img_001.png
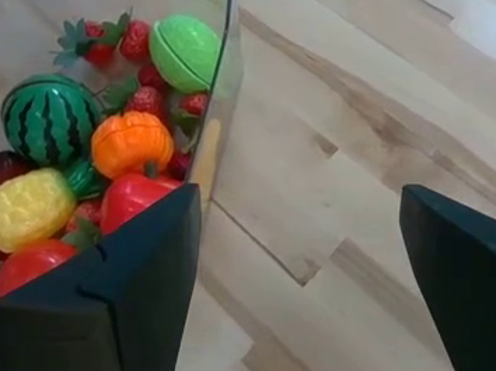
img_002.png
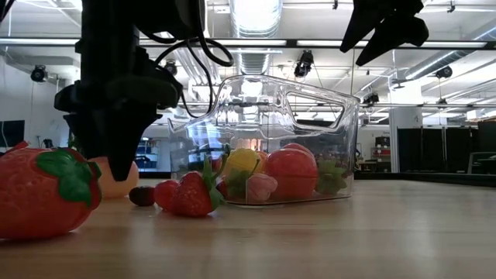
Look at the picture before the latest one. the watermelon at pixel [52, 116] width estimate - 5.8 centimetres
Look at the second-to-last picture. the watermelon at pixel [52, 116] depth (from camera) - 29.1 centimetres
